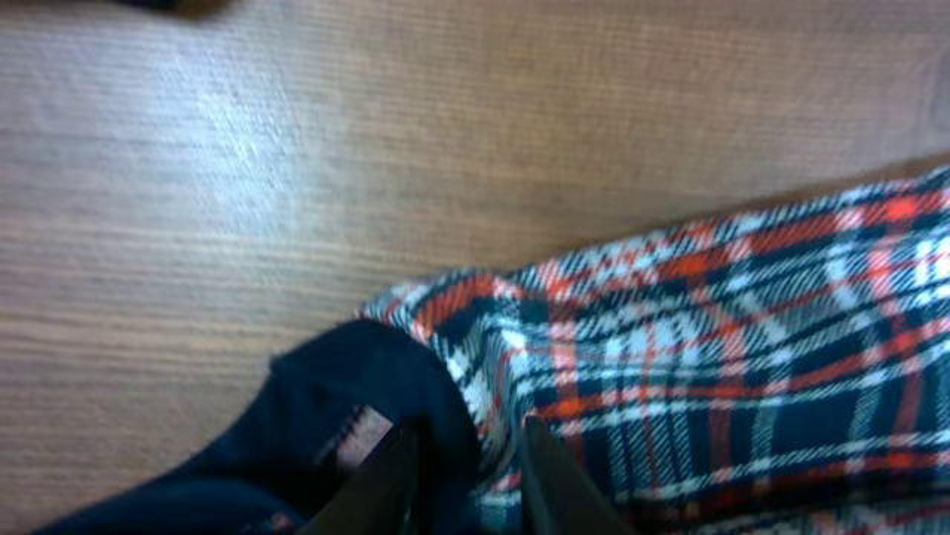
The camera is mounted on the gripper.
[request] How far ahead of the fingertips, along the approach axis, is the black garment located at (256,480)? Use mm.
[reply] 20 millimeters
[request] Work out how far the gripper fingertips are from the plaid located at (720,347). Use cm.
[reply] 7.5 centimeters
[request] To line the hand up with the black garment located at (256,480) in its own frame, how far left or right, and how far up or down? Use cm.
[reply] left by 5.8 centimeters / down by 3.5 centimeters
